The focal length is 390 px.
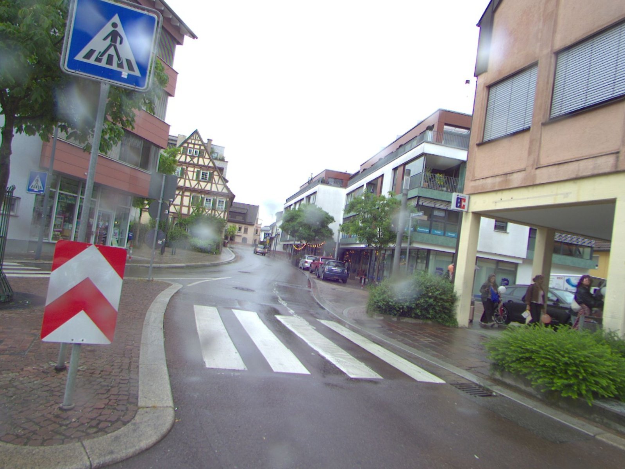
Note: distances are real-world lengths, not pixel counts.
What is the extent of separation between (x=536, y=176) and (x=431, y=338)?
15.2 ft

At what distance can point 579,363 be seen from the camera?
520 cm

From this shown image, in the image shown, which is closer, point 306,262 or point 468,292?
point 468,292

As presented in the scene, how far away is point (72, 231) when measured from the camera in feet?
56.9

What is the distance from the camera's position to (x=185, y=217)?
44457 millimetres

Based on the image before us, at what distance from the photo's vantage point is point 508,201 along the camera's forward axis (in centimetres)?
960

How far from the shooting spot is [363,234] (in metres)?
24.8

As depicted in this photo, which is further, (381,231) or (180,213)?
(180,213)

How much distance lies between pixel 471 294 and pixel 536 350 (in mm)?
5173

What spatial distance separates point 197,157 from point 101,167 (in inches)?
1095

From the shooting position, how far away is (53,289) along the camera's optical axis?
300 inches

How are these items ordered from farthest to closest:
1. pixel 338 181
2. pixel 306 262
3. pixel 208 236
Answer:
pixel 338 181, pixel 208 236, pixel 306 262

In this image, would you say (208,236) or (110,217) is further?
(208,236)

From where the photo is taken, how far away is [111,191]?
63.4 ft

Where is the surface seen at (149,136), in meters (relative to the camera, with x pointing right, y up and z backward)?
(-8.76, 5.03, -20.41)

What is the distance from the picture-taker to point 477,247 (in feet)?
35.2

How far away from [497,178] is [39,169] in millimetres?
16414

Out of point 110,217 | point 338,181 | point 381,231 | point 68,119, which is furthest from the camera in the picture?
point 338,181

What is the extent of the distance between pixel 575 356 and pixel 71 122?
8968mm

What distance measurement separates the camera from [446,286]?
10755mm

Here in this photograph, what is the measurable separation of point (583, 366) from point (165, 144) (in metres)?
21.4

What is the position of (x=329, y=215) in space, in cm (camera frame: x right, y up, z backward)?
(175, 195, -4235)

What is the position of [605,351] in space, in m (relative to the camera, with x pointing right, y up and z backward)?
(3.86, -1.49, -5.23)
